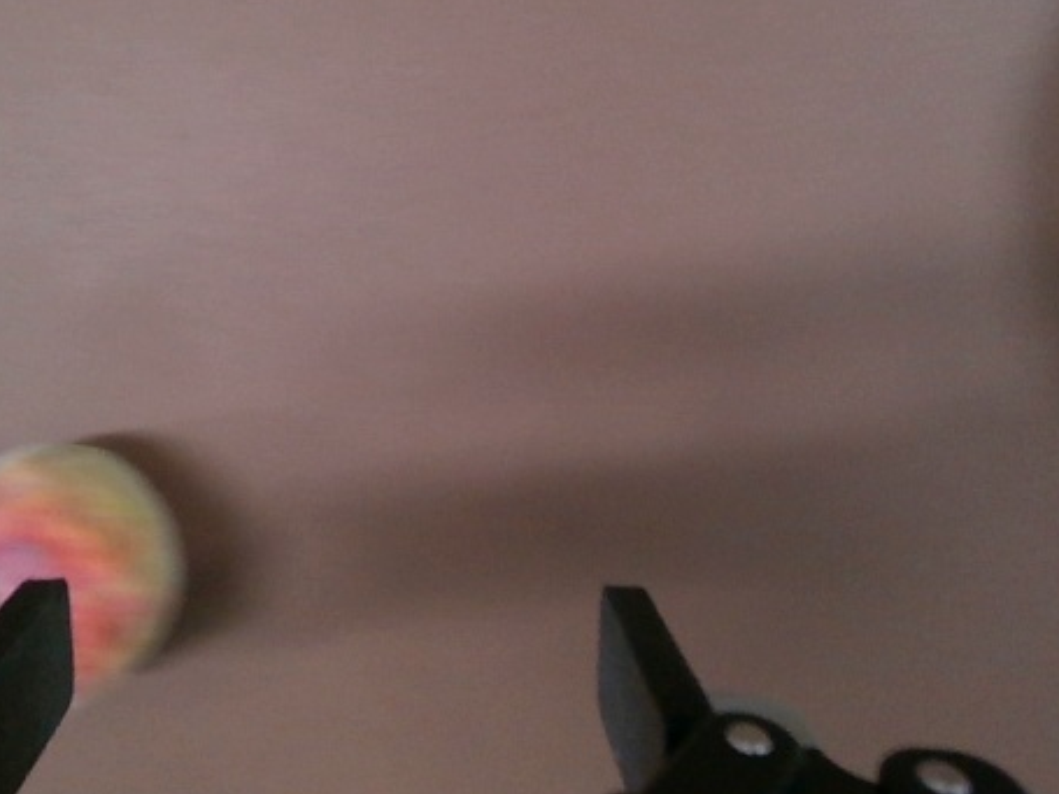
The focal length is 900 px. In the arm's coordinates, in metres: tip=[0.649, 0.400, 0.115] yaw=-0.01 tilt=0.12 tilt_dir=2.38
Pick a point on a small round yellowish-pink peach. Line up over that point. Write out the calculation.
Small round yellowish-pink peach: pixel (1, 550)
Going straight down, the gripper lands at: (396, 461)
Error right in the image ~ -0.090 m
Error up in the image ~ -0.006 m
Image right, in the arm's axes = (cos(yaw), sin(yaw)) = (cos(-0.01), sin(-0.01)) = (1.000, -0.010)
Image up, in the arm's axes = (-sin(yaw), cos(yaw)) = (0.010, 1.000)
Move = error right * image right + error up * image up = -0.090 * (1.000, -0.010) + (-0.006) * (0.010, 1.000) = (-0.090, -0.005) m
Target = tip + move = (0.649, 0.400) + (-0.090, -0.005) = (0.559, 0.395) m
Length of the move = sqrt((-0.090)**2 + (-0.005)**2) = 0.090 m
Lined up to begin with (within 0.02 m)? 0.090 >= 0.02, so no
